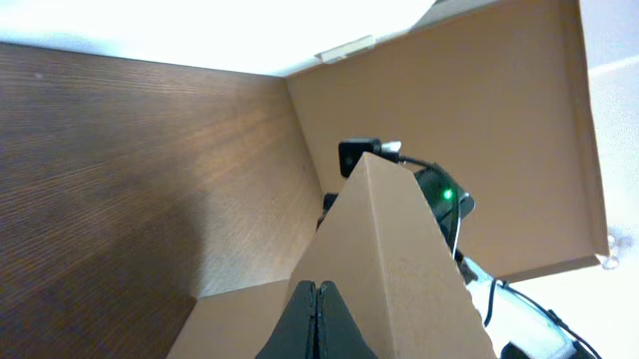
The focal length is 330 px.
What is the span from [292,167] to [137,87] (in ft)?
1.512

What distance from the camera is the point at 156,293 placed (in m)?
0.270

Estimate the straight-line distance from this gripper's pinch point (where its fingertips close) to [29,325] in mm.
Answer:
189

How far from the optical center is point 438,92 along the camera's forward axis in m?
0.920

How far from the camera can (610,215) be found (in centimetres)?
102.8

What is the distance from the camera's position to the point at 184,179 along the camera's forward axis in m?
0.353

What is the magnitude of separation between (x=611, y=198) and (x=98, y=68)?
1337 millimetres

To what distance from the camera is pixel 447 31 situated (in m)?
0.871

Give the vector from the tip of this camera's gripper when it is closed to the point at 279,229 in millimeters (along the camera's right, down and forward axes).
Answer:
(-73, 54, 479)

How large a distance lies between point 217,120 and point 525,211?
3.234ft

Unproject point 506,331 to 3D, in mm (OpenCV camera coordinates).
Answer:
(250, 204, 432)

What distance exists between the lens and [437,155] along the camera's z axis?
3.209 ft

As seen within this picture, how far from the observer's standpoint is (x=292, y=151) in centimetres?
80.6

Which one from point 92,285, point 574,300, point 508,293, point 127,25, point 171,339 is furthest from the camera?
point 574,300

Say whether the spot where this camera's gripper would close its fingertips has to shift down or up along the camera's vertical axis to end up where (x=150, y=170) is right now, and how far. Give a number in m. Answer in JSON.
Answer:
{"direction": "up", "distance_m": 0.044}

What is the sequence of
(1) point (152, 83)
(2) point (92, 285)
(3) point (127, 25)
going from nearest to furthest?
(2) point (92, 285) → (3) point (127, 25) → (1) point (152, 83)

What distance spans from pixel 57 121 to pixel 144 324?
0.540 ft

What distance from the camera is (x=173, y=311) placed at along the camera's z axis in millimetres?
282

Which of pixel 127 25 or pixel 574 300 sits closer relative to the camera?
pixel 127 25

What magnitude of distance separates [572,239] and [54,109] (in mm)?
1313

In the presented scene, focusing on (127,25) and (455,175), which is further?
(455,175)

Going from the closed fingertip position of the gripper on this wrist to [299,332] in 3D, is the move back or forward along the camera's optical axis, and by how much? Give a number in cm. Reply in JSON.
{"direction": "back", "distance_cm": 3.2}

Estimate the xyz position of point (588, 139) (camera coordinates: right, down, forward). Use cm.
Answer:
(77.5, -12.0, 92.6)

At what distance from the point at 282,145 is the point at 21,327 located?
58.8cm

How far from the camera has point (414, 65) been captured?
0.904 m

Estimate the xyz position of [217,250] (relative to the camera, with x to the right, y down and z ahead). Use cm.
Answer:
(-11.9, 8.1, 37.4)
